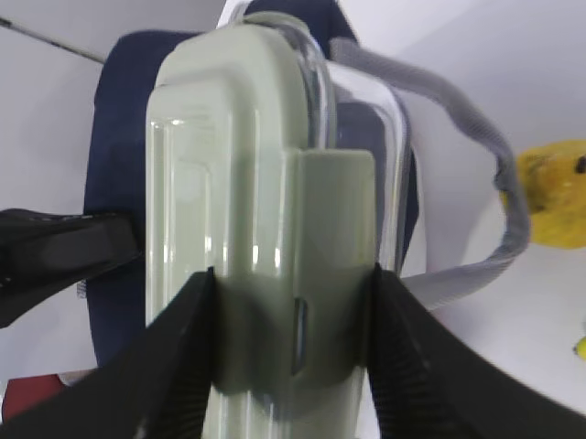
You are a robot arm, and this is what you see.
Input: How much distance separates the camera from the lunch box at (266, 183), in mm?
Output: 99 mm
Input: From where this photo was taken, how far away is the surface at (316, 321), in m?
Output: 0.099 m
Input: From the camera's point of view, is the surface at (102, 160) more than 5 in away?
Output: Yes
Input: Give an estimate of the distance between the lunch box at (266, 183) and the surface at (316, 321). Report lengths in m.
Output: 0.032 m
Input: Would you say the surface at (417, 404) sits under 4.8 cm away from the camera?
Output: No
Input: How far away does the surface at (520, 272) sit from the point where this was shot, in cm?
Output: 33.1 cm
